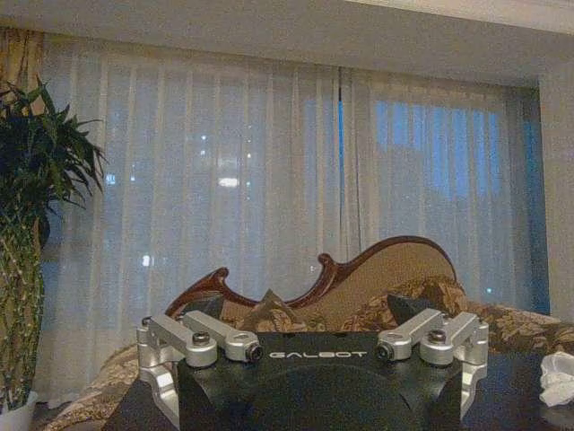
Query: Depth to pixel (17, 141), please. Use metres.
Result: 1.52 metres
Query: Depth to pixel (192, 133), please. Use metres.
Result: 2.52 metres
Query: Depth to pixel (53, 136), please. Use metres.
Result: 1.46 metres
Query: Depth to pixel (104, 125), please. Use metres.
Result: 2.40 metres
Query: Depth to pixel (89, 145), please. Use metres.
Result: 1.74 metres
